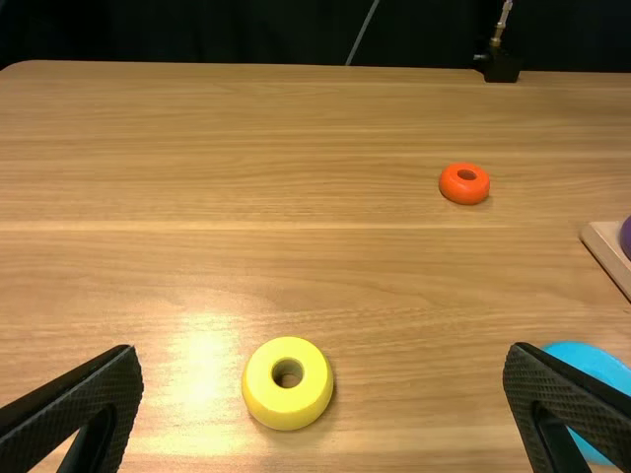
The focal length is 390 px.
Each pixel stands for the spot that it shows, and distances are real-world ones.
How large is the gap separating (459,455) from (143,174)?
330mm

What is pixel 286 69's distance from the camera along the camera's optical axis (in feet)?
1.81

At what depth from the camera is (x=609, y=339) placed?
0.796ft

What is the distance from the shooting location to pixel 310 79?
52.8cm

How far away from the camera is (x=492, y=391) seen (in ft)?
0.70

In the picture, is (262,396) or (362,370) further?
(362,370)

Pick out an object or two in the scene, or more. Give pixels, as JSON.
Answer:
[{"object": "yellow ring", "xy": [308, 393]}]

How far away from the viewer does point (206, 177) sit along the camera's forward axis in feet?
1.16

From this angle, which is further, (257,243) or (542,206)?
(542,206)

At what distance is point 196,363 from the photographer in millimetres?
222

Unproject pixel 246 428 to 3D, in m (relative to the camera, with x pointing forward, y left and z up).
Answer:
(0.197, 0.037, -0.100)

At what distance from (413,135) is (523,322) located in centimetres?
24.4

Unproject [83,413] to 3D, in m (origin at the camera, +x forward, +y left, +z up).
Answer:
(0.063, 0.039, -0.030)

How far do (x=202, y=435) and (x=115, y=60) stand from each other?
702 mm

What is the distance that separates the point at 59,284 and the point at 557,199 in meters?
0.41

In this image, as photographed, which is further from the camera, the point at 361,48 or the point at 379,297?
the point at 361,48

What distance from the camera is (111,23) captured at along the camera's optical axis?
2.091ft

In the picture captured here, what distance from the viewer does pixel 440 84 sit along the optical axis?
0.53 meters
